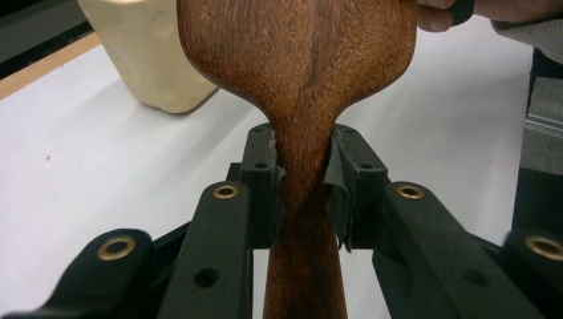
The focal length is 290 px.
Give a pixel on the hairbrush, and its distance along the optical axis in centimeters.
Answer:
(299, 80), 9.1 centimeters

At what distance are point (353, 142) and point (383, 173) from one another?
0.73 inches

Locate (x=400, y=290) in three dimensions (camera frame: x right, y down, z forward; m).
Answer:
(0.027, 0.030, 0.065)

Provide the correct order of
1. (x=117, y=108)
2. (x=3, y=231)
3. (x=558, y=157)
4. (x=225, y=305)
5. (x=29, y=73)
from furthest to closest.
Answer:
(x=558, y=157), (x=29, y=73), (x=117, y=108), (x=3, y=231), (x=225, y=305)

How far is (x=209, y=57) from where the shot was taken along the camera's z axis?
0.294 ft

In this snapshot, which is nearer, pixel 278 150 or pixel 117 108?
pixel 278 150

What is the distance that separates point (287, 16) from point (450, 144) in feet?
0.672

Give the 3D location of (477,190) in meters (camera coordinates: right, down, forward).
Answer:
(0.142, 0.022, 0.207)

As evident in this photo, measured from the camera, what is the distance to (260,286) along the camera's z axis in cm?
17.8

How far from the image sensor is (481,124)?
0.248 metres

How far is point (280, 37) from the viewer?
8.9 cm

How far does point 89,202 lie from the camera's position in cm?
23.0

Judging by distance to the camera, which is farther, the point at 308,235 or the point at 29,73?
the point at 29,73

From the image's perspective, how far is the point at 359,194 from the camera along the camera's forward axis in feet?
0.248

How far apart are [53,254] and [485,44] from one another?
45.4cm

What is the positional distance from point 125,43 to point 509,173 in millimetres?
316

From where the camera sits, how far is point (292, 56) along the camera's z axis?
90mm

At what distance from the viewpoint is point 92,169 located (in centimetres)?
25.3
